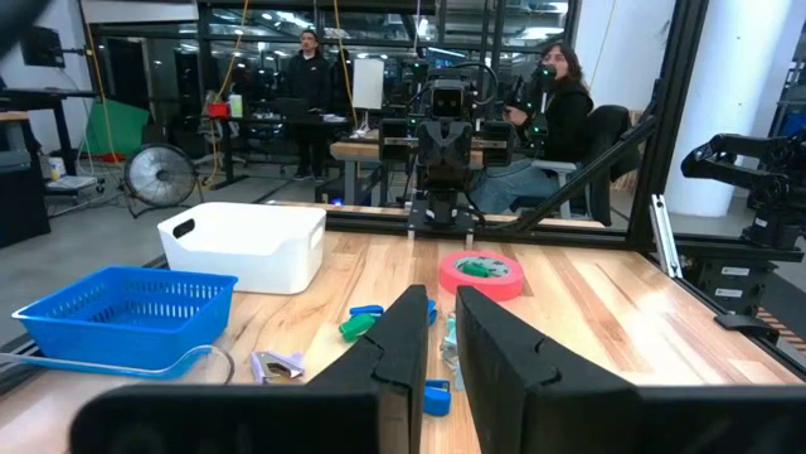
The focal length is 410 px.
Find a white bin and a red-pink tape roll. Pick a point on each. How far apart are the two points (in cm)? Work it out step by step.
White bin: pixel (281, 259), depth ≈ 50.3 cm
Red-pink tape roll: pixel (501, 288), depth ≈ 53.1 cm
Difference across the image ≈ 28.1 cm
Depth difference = 53.1 - 50.3 = 2.8 cm
Distance = √(difference across the image² + depth difference²) = √(28.1² + 2.8²) = 28.2 cm
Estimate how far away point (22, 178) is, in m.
2.81
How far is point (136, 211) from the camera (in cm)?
359.8
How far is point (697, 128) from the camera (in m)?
3.48
